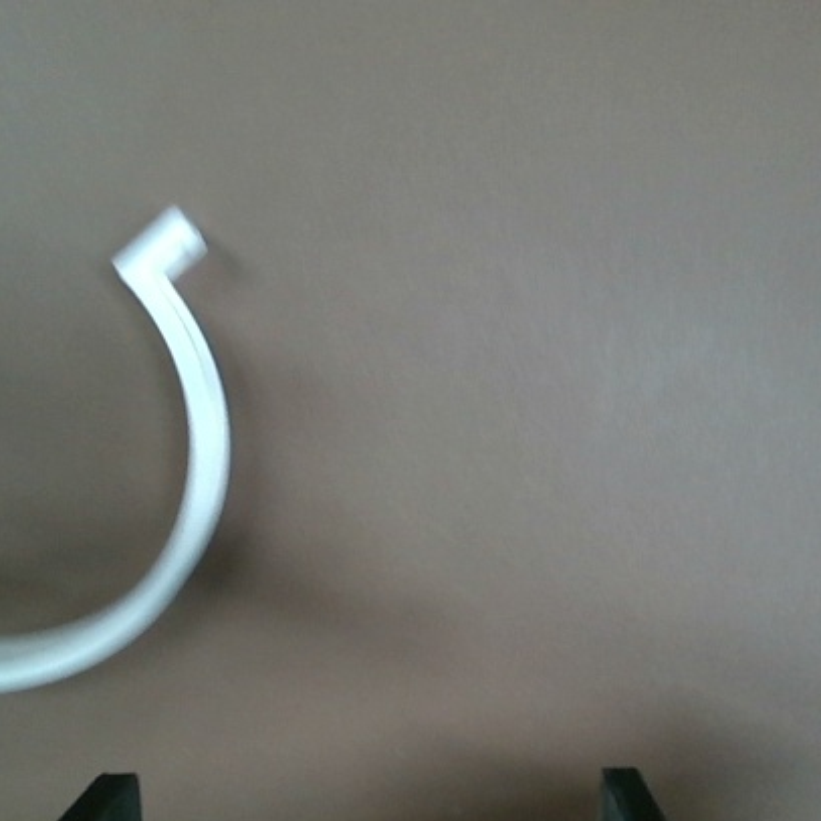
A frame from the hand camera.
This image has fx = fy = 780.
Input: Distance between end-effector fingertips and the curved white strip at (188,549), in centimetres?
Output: approx. 11.7 centimetres
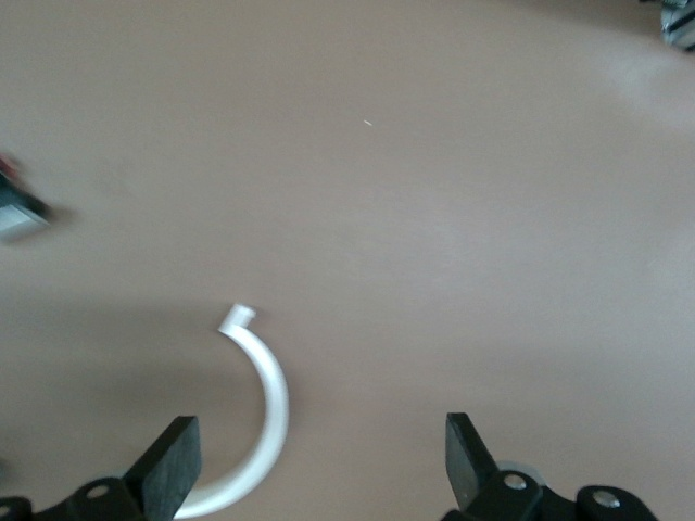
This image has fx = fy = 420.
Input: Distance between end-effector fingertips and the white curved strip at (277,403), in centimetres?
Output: approx. 19.6 centimetres
